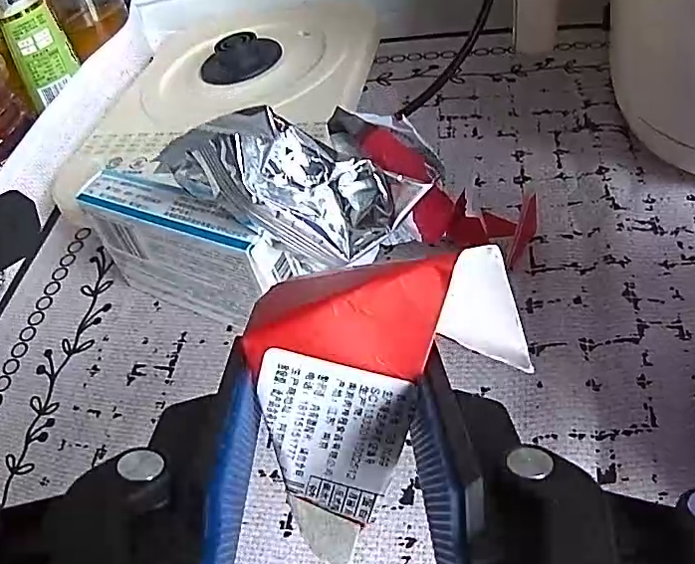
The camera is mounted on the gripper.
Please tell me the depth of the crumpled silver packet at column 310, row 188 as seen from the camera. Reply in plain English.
The depth is 21.5 cm.

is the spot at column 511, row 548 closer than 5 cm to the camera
No.

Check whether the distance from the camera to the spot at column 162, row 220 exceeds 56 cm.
No.

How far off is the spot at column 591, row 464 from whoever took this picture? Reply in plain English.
About 20.0 cm.

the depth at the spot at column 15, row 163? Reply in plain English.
Approximately 34.8 cm.

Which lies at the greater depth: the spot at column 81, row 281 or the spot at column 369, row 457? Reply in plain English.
The more distant is the spot at column 81, row 281.

